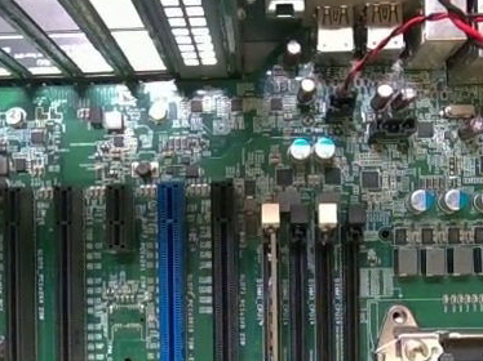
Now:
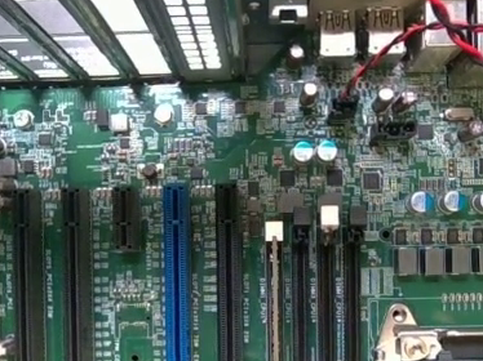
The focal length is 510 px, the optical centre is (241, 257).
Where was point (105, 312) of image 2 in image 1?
[97, 314]
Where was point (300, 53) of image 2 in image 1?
[297, 49]
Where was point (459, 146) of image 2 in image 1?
[459, 144]
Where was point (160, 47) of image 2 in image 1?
[155, 42]
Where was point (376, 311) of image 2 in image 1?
[376, 313]
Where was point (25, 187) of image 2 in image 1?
[16, 186]
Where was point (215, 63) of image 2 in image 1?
[210, 59]
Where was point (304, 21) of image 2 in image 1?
[301, 15]
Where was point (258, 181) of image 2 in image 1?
[255, 179]
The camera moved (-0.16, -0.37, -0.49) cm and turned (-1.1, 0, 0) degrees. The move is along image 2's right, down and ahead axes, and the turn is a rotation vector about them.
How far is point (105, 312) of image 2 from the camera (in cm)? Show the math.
Same point in image 1: (97, 314)
Lens distortion: small
With the camera's turn undone = (97, 314) rotated by (1.1, 0, 0) degrees = (97, 304)
Shift in x = 97 - 105 = -8 px, too small to triangulate
Depth by eye ≈ 20.9 cm
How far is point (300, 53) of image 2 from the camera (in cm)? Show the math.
Same point in image 1: (297, 49)
Lens distortion: small
With the camera's turn undone = (297, 49) rotated by (1.1, 0, 0) degrees = (297, 37)
Shift in y = 37 - 53 = -16 px
Pixels from centre = 37 - 257 = -220 px
Depth = (focal length × move down - pixels from centre × move ahead) / shift = (510 × (-0.37) - (-220) × (-0.49)) / (-16) = (-188.7 - 107.8) / (-16) = -296.5 / (-16) = 18.5 cm
